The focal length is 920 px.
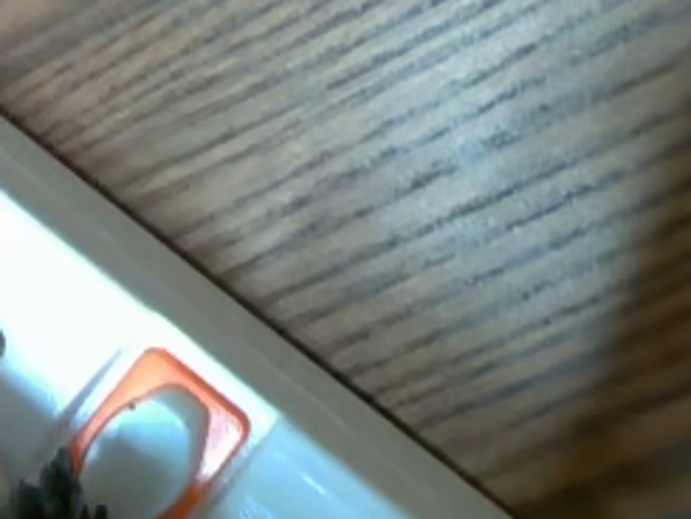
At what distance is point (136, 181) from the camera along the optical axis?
130 mm

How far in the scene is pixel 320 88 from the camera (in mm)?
122

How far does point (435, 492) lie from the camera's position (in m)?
0.113

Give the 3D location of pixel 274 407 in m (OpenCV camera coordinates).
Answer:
(-0.008, 0.017, 0.108)

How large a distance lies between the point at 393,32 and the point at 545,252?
0.035 metres

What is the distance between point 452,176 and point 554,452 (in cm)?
3.8

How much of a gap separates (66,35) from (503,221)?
6.6 centimetres

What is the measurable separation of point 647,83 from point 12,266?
0.079 metres

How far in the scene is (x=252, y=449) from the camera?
4.17 inches

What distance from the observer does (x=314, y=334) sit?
0.412ft

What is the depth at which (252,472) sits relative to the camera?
106mm

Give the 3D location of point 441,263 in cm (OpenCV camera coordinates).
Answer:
(1.3, 0.0, 11.9)

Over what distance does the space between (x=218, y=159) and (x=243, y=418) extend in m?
0.038

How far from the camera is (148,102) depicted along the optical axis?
0.421 feet

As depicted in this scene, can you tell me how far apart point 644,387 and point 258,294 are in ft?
0.172

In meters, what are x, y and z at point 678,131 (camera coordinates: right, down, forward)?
(0.041, -0.016, 0.109)

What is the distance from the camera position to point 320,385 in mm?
119

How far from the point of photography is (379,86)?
0.119 m
